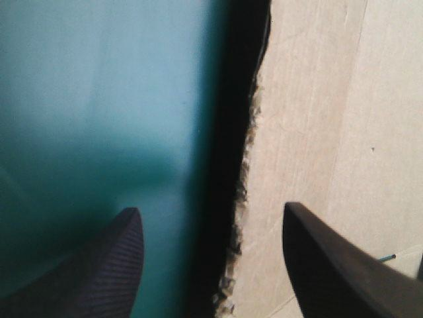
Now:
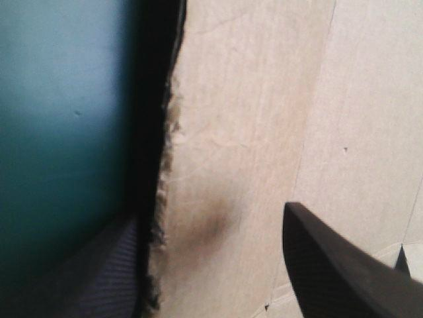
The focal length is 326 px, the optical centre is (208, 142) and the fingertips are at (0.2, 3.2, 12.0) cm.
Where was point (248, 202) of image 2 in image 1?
[301, 180]
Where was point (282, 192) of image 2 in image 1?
[323, 179]
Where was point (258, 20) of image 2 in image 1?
[310, 37]
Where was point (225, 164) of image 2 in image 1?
[287, 145]
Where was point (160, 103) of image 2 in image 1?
[247, 93]
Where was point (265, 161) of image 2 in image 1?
[313, 149]
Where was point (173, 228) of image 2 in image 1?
[253, 189]
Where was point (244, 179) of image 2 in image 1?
[299, 160]
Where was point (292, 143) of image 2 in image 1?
[332, 137]
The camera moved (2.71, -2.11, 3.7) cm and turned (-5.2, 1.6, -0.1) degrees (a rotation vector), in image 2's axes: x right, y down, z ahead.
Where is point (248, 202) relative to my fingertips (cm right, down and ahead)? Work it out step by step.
Match in image 1: (301, 180)
Lens distortion: small
Corrected for the turn = (301, 180) rotated by (5.2, -1.6, 0.1) degrees = (291, 150)
Parallax in y = 150 − 202 = -52 px
Pixels from centre = 150 − 142 = 8 px
Depth = (focal length × move down − pixels from centre × move ahead) ÷ parallax = (326 × (-2.11) − 8 × 3.7) ÷ (-52) = (-687.86 − 29.6) ÷ (-52) = -717.46 ÷ (-52) = 13.8 cm
Right of the camera = (x − centre x) × depth ÷ focal length = (248 − 208) × 13.8 ÷ 326 = 1.7 cm
Down from the camera = (y − centre y) × depth ÷ focal length = (202 − 142) × 13.8 ÷ 326 = 2.5 cm
Offset = (right, down, depth) − fingertips = (1.7, 2.5, 13.8) − (0.2, 3.2, 12.0) = (1.5, -0.7, 1.8) cm
Between the fingers? no
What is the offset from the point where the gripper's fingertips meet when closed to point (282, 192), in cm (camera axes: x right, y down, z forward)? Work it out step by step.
Match in image 1: (323, 179)
Lens distortion: small
Corrected for the turn = (323, 179) rotated by (5.2, -1.6, 0.1) degrees = (312, 149)
Parallax in y = 149 − 192 = -43 px
Pixels from centre = 149 − 142 = 7 px
Depth = (focal length × move down − pixels from centre × move ahead) ÷ parallax = (326 × (-2.11) − 7 × 3.7) ÷ (-43) = (-687.86 − 25.9) ÷ (-43) = -713.76 ÷ (-43) = 16.6 cm
Right of the camera = (x − centre x) × depth ÷ focal length = (282 − 208) × 16.6 ÷ 326 = 3.8 cm
Down from the camera = (y − centre y) × depth ÷ focal length = (192 − 142) × 16.6 ÷ 326 = 2.5 cm
Offset = (right, down, depth) − fingertips = (3.8, 2.5, 16.6) − (0.2, 3.2, 12.0) = (3.6, -0.7, 4.6) cm
Between the fingers? no
